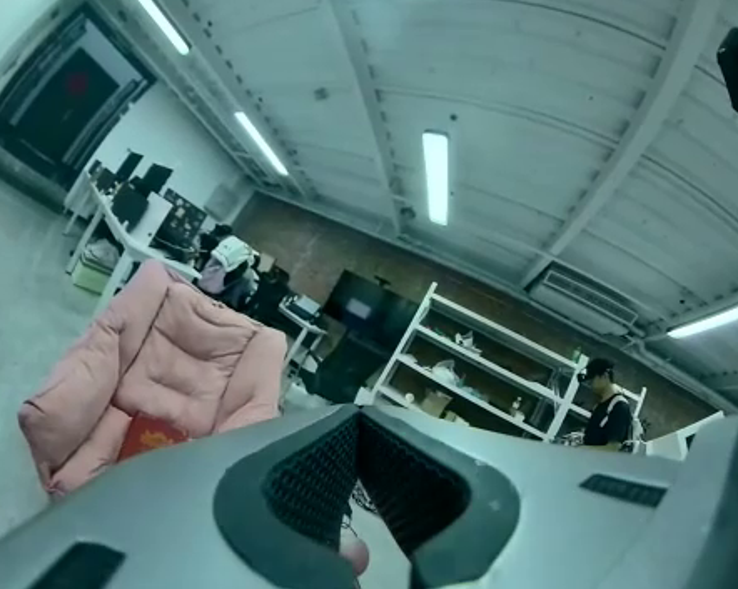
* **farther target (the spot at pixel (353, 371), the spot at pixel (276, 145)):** The spot at pixel (276, 145).
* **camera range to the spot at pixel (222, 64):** 2.01m.
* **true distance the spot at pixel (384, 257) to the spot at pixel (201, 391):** 3.36m.
